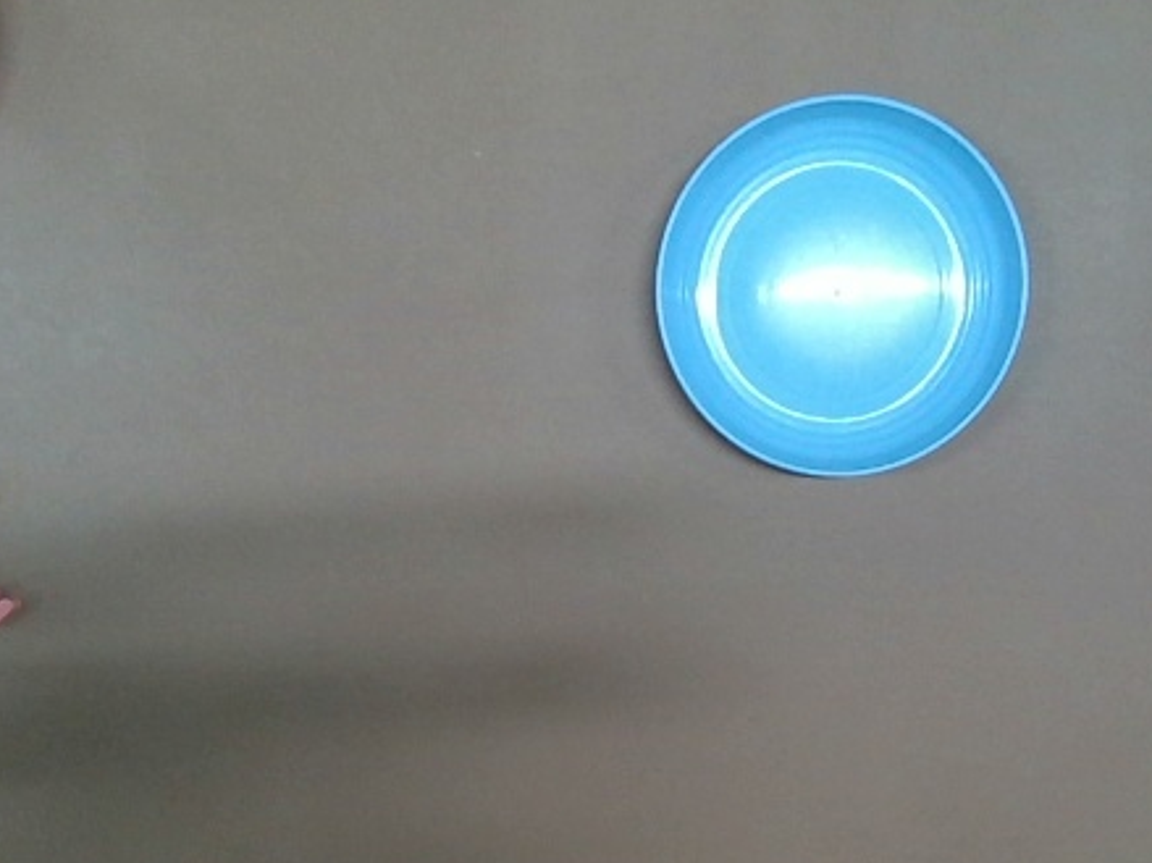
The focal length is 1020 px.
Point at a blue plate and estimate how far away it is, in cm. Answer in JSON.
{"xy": [846, 258], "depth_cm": 54.9}
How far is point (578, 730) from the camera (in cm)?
60.6
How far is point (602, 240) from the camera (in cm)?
55.5
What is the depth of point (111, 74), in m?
0.544
